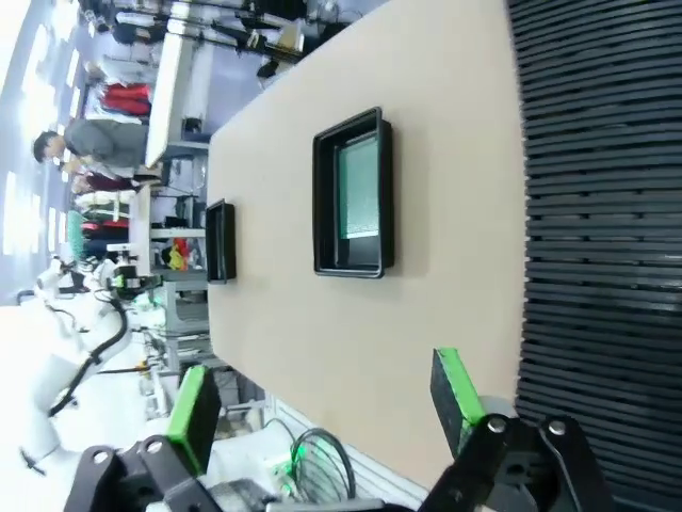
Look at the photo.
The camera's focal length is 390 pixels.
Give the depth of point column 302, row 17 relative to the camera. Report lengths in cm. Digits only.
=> 182.7
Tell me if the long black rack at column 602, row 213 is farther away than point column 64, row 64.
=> no
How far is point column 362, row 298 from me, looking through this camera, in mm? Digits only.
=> 477
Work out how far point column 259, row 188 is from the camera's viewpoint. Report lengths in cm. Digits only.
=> 72.3
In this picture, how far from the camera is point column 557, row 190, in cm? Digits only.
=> 25.5
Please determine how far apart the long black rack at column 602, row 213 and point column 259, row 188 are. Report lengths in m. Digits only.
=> 0.615
